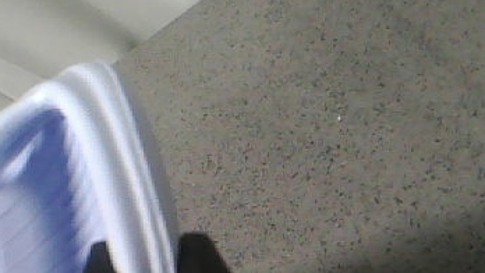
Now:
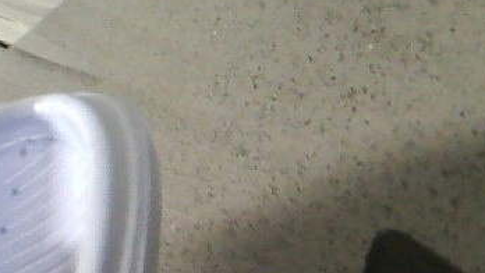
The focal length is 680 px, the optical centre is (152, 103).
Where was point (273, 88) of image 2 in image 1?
[265, 159]
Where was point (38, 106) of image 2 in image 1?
moved
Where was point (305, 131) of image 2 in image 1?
[297, 184]
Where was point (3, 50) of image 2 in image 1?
out of view
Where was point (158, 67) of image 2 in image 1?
hidden
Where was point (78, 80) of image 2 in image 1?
hidden
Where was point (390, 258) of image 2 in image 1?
on the gripper
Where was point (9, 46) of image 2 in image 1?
out of view
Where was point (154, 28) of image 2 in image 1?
hidden
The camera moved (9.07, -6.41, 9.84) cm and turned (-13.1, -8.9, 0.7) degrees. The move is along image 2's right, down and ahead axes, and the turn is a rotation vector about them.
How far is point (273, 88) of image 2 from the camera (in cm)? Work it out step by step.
In image 1: (265, 159)
Lens distortion: small
With the camera's turn undone = (265, 159) rotated by (13.1, 8.9, -0.7) degrees = (379, -1)
Parallax in x = 379 - 273 = 106 px
Pixels from centre = 379 - 152 = 227 px
Depth = (focal length * move right - pixels from centre * move ahead) / parallax = (680 * 9.07 - 227 * 9.84) / 106 = (6167.6 - 2233.68) / 106 = 3933.92 / 106 = 37.1 cm
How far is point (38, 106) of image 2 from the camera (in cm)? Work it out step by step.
In image 1: it moved, so can't triangulate
Depth by eye: about 17.2 cm
